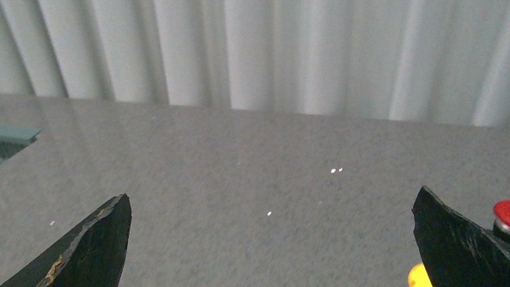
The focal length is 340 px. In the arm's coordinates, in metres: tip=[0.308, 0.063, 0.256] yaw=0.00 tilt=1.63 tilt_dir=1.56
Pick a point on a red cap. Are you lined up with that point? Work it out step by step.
Red cap: pixel (501, 212)
Going straight down, the gripper lands: below the image
Error right in the image ≈ 0.228 m
Error up in the image ≈ 0.161 m
Image right, in the arm's axes = (cos(yaw), sin(yaw)) = (cos(0.00), sin(0.00)) = (1.000, 0.000)
Image up, in the arm's axes = (-sin(yaw), cos(yaw)) = (0.000, 1.000)
Move = error right · image right + error up · image up = 0.228 · (1.000, 0.000) + 0.161 · (0.000, 1.000) = (0.228, 0.161) m
Target = tip + move = (0.308, 0.063) + (0.228, 0.161) = (0.536, 0.224) m
Distance to move = √(0.228² + 0.161²) = 0.279 m
Lined up (within 0.02 m)? 0.279 ≥ 0.02, so no
